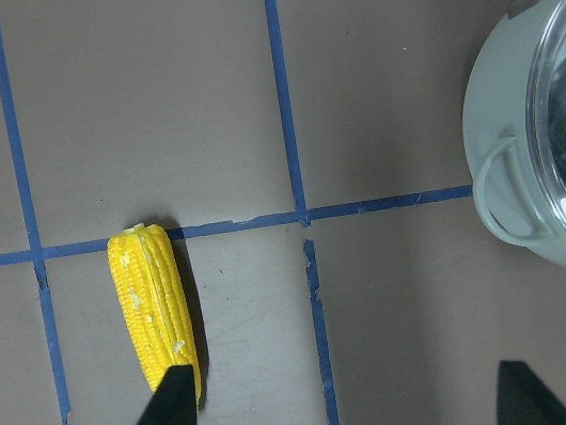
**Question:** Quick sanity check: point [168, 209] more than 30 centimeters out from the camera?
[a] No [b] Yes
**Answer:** [b]

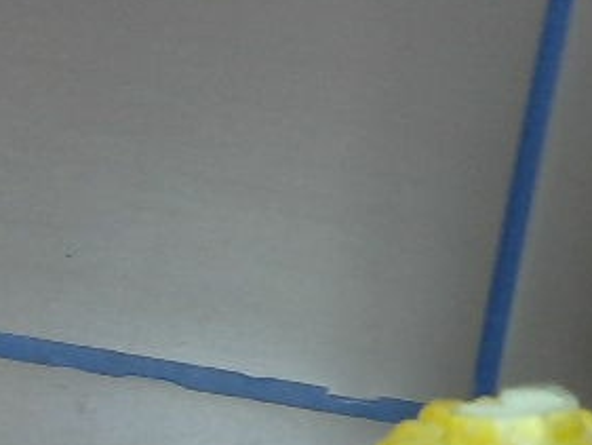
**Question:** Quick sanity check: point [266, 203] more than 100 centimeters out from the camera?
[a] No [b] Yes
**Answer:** [a]

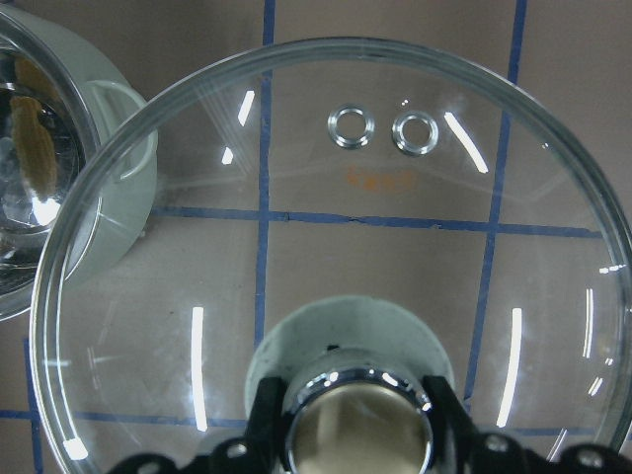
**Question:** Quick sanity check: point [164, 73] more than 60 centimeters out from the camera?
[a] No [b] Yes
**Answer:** [a]

